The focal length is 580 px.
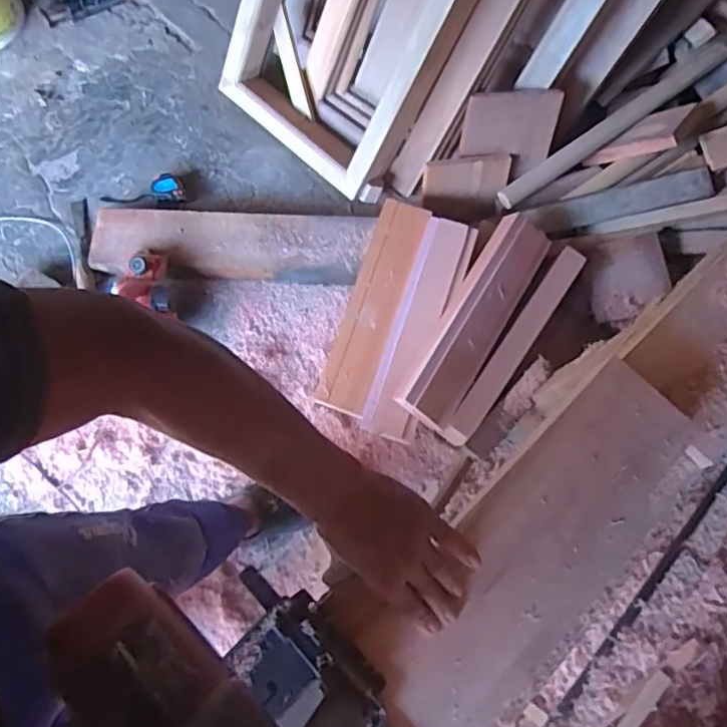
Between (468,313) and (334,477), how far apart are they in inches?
32.85

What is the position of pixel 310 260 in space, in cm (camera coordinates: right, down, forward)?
(-13.0, -24.6, 134.6)

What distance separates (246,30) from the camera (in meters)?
1.372

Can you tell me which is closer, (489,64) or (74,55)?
(489,64)

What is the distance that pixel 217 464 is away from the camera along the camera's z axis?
49.54 inches

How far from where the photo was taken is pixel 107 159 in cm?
142.1

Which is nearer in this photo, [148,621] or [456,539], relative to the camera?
[148,621]

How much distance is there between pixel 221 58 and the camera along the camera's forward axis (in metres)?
1.495

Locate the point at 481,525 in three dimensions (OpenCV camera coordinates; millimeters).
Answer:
(110, 153, 583)

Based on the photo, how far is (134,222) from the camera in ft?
4.321

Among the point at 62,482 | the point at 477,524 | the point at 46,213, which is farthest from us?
the point at 46,213

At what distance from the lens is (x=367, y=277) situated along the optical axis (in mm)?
1331

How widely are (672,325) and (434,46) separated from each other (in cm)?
80.0

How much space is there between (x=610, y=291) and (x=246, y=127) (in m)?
0.970

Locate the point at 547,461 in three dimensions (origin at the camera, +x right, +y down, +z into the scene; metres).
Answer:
(0.178, 0.094, 0.604)

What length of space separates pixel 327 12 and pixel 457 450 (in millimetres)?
1068

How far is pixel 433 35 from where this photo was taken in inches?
44.51

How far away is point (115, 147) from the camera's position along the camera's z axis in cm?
143.3

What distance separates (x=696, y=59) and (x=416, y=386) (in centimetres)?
102.1

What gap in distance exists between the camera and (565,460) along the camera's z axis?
60.8 centimetres

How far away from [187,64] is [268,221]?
58.0cm

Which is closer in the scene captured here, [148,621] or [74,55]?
[148,621]

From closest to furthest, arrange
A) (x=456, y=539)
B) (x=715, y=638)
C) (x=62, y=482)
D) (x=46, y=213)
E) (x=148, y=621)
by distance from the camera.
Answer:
(x=148, y=621) → (x=456, y=539) → (x=715, y=638) → (x=62, y=482) → (x=46, y=213)
